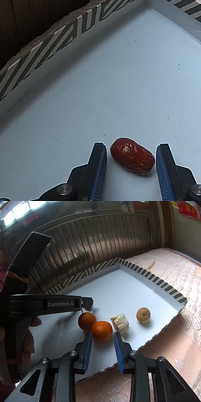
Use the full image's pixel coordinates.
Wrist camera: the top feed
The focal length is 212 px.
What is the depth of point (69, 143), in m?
0.132
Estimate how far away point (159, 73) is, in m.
0.176
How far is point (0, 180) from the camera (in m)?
0.108
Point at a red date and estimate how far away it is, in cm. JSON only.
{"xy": [132, 161], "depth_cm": 12.2}
